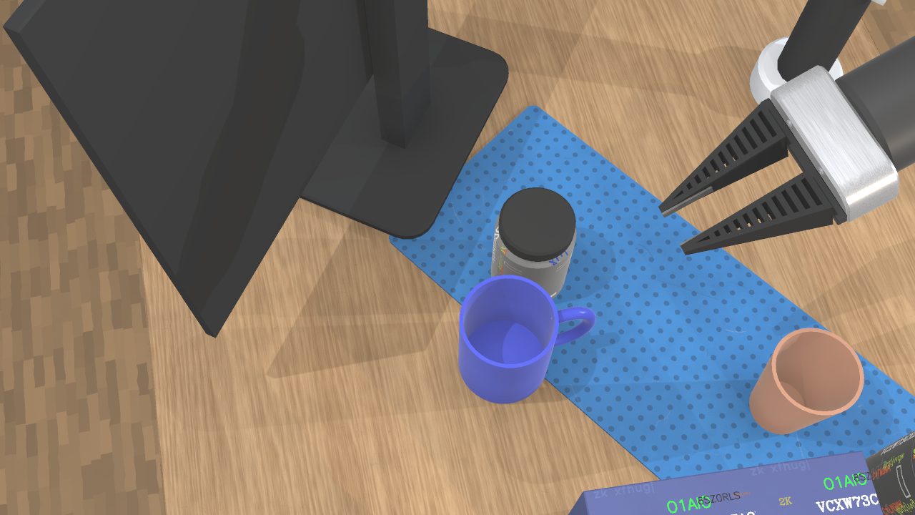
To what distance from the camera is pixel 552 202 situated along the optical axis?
2.451 feet

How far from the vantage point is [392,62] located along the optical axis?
76.3 centimetres

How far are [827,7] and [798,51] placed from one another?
6.3 centimetres

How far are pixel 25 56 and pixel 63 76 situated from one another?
2.1 centimetres

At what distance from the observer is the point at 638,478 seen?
76.3cm

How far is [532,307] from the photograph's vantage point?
2.508 ft

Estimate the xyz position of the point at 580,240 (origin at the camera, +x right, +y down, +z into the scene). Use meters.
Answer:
(0.110, -0.015, 0.850)

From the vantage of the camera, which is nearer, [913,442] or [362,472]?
[913,442]

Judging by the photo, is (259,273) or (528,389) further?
(259,273)

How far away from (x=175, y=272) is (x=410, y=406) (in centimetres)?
26.6

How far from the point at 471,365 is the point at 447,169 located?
21.3 cm

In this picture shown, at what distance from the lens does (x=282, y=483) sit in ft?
2.491

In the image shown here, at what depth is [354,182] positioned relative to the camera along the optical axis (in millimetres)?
863

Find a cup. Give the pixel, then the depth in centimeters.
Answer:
[807,380], 77.0 centimeters

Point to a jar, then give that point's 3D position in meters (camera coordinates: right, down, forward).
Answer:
(535, 238), at (0.060, -0.015, 0.733)

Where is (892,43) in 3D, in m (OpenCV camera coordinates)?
(0.791, -0.388, 1.723)

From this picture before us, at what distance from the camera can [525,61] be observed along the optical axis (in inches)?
36.85

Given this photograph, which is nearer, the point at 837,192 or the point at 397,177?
the point at 837,192

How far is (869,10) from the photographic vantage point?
1.756m
